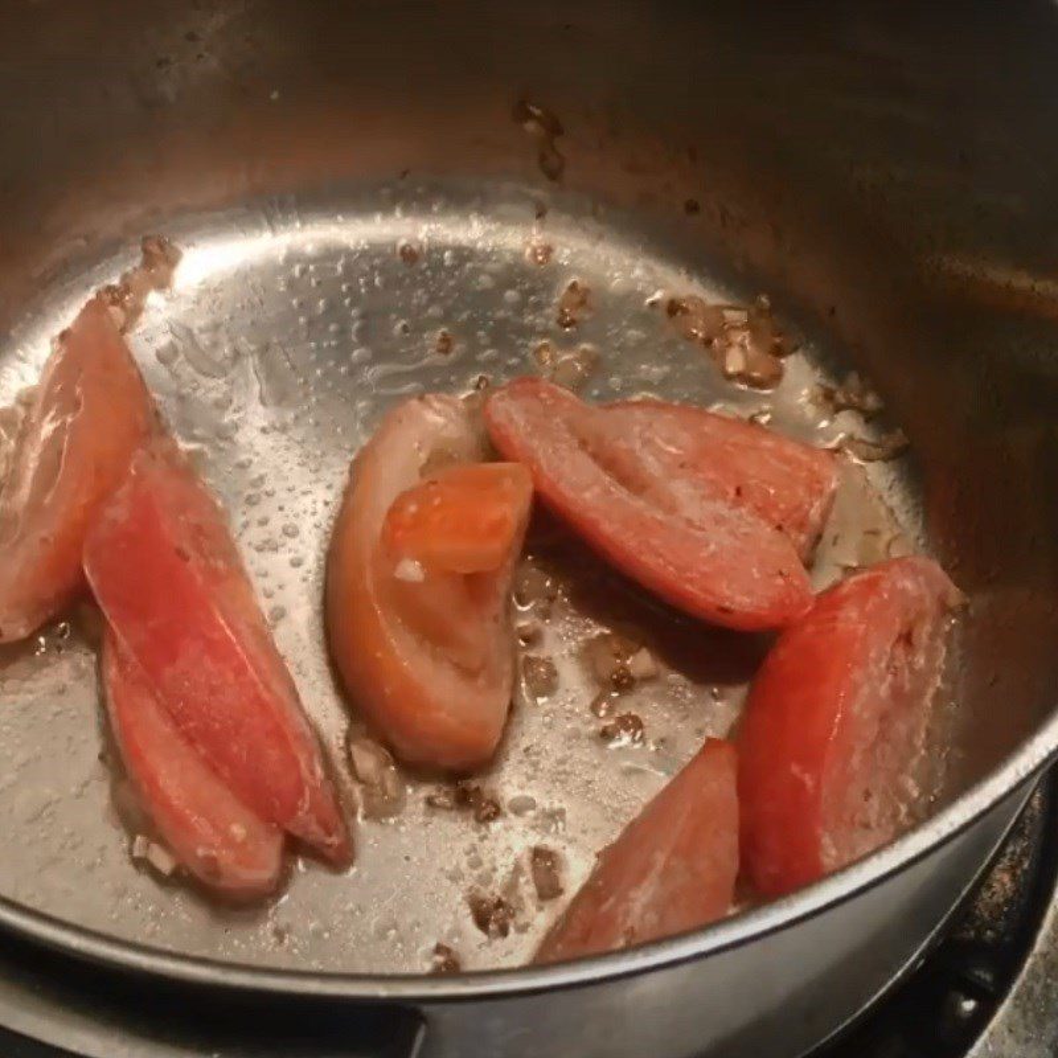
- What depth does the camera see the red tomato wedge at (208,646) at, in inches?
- 11.4 in
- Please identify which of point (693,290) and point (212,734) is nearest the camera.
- point (212,734)
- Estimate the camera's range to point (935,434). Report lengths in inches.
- 13.2 in
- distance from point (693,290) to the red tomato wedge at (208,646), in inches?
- 4.4 in
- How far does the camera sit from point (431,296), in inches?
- 13.9 in
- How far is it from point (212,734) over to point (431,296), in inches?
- 3.8 in
